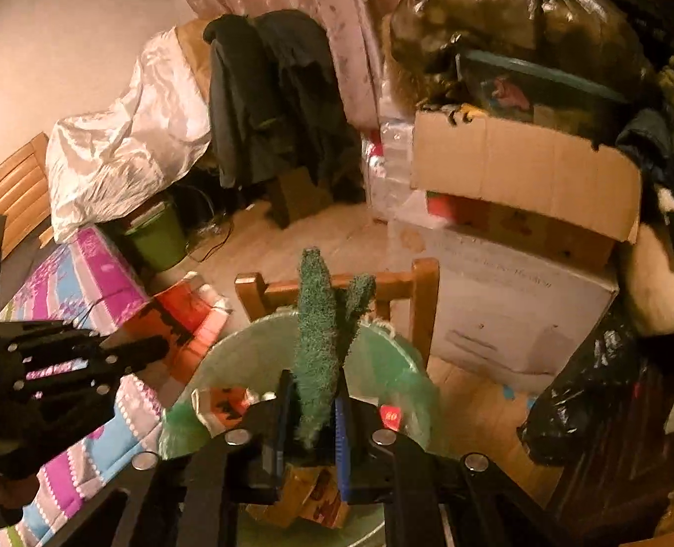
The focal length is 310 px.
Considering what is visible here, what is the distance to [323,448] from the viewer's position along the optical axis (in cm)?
8.7

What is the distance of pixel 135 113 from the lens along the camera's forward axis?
3.934ft

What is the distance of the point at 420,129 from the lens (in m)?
0.45

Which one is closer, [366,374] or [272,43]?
[366,374]

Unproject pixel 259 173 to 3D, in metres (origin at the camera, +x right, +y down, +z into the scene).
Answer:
(-0.306, -0.408, 1.165)

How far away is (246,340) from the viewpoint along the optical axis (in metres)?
0.32

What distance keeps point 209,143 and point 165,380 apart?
135.8 centimetres

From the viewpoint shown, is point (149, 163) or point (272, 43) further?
point (149, 163)

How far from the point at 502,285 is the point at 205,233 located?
1.42 m

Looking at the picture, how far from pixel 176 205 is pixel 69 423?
1503 millimetres

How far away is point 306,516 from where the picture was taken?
0.24 m

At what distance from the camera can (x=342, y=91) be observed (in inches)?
39.08

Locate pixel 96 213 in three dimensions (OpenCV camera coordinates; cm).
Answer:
(-103.2, -29.1, 100.8)

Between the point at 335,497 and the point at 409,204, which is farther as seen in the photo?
the point at 409,204

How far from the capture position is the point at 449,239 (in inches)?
22.79

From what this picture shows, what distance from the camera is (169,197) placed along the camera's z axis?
1.27 m

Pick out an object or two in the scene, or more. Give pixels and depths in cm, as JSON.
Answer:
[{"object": "dark jacket", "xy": [263, 92], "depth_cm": 94.7}]

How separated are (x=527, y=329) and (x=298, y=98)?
101.8 cm
